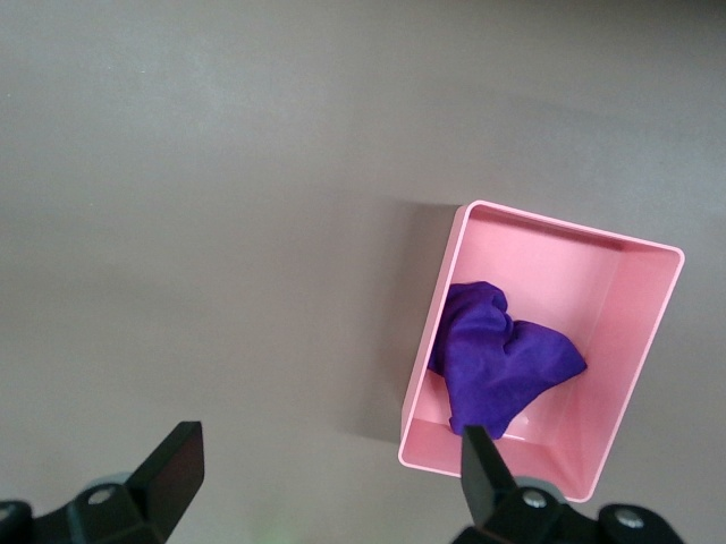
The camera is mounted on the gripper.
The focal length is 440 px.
### Where does the cloth at <506, 357> sit, left or right, with respect to the gripper? Return JSON.
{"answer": "right"}

### How far ahead of the fingertips, along the gripper's axis, is the cloth at <506, 357>? Report lengths in centimetres. Return JSON.
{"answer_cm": 37.1}

